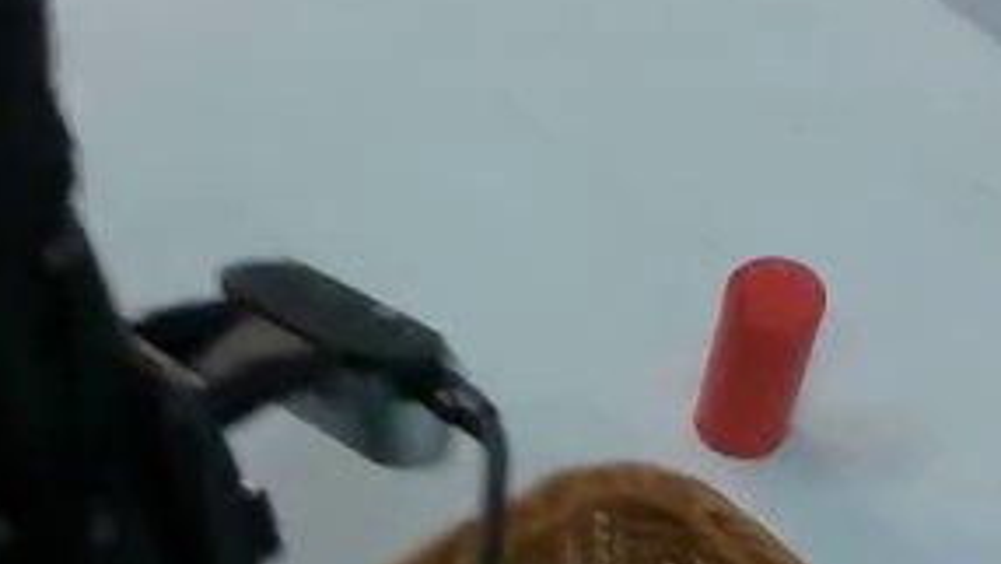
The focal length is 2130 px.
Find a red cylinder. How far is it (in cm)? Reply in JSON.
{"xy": [771, 306], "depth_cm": 63.1}
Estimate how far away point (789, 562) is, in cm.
53.7
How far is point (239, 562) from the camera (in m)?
0.433
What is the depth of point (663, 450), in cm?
67.4
